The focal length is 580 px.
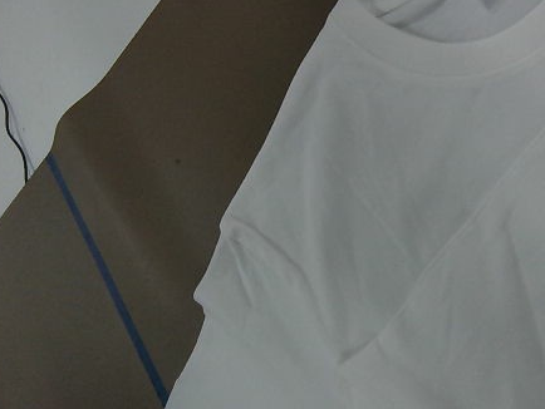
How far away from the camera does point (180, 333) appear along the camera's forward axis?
1.503ft

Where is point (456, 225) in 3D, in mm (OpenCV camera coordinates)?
(105, 12, 326)

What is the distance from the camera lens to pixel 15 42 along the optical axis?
2.591 feet

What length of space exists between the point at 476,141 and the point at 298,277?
14.8cm

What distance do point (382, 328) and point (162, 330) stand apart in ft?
0.631

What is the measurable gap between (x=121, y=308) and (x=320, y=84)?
0.837 feet

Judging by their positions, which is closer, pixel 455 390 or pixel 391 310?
pixel 455 390

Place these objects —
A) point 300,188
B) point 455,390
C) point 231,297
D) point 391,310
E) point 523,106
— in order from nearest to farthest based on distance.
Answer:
1. point 523,106
2. point 455,390
3. point 391,310
4. point 300,188
5. point 231,297

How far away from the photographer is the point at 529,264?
0.987 feet

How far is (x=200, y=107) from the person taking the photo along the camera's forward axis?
17.63 inches

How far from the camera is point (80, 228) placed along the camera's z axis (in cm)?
53.0

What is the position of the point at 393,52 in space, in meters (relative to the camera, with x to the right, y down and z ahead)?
(0.074, -0.094, 0.349)

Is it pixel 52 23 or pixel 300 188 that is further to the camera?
pixel 52 23

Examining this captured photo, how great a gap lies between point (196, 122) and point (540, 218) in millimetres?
261

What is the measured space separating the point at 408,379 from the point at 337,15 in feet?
0.765

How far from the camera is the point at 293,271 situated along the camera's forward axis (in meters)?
0.394

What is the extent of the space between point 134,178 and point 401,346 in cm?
26.1

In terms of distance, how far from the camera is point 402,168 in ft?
1.136

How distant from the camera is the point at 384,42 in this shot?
0.353 meters

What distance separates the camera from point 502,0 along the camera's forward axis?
0.311m

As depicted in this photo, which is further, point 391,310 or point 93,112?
point 93,112

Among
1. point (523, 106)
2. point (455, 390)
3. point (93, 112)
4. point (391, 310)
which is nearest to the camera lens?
point (523, 106)

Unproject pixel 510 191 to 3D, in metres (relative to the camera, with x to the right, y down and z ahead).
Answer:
(0.130, -0.007, 0.308)
